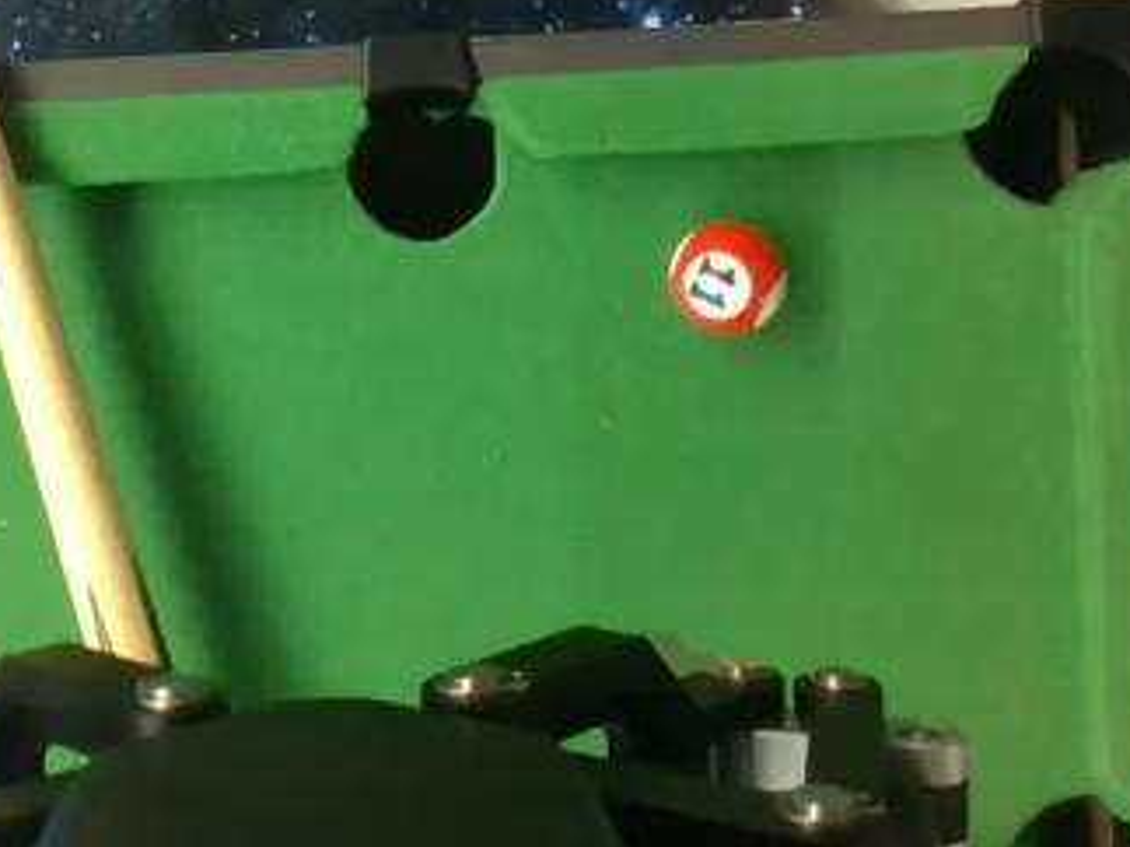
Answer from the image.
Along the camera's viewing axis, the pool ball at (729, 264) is 34 cm out.
